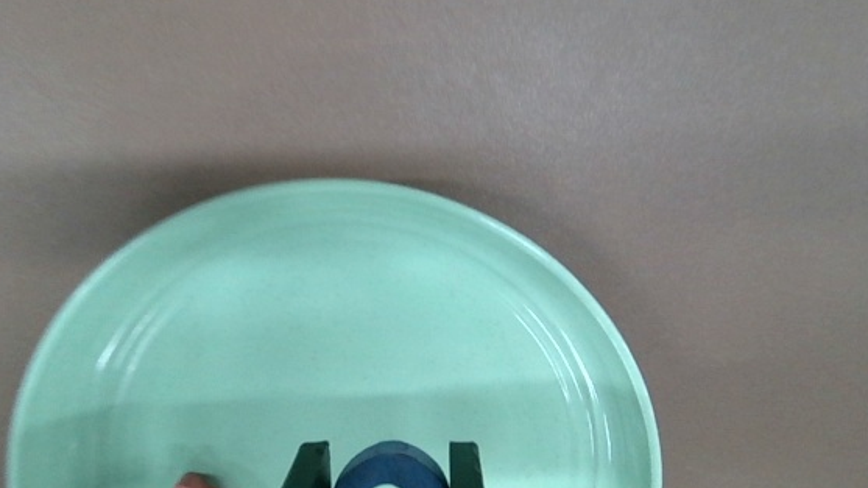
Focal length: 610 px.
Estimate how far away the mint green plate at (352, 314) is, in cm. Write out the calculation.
True span ≈ 18.1 cm
Edge pixels: (21, 392), (629, 351)
Span in the image = √((629 - 21)² + (392 - 351)²) = 609 px
Distance = focal length × true span / span in the image = 610 × 18.1 / 609 = 18.1 cm
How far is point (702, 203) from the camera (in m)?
0.19
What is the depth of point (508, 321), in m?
0.19
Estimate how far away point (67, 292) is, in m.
0.20
